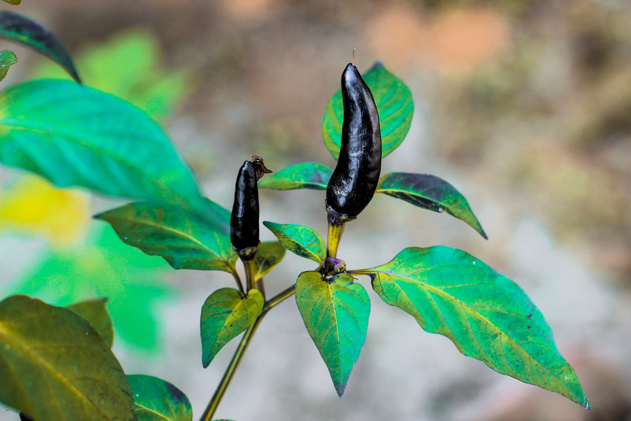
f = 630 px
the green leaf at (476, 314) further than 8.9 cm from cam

Yes

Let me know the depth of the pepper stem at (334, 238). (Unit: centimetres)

17.8 cm

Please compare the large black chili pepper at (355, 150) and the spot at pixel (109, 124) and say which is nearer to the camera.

The spot at pixel (109, 124)

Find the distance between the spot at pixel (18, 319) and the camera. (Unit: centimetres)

13.9 cm

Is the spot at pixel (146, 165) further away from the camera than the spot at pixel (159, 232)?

No

